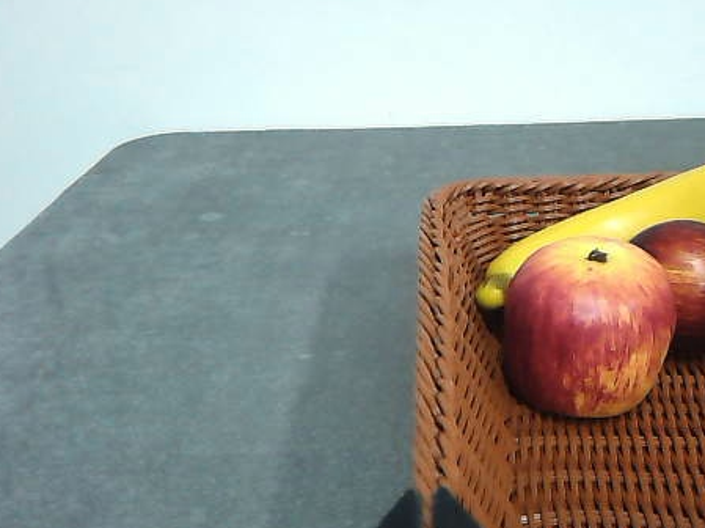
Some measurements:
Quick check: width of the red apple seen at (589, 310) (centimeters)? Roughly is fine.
roughly 7 centimeters
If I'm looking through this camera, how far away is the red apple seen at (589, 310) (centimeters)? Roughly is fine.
roughly 27 centimeters
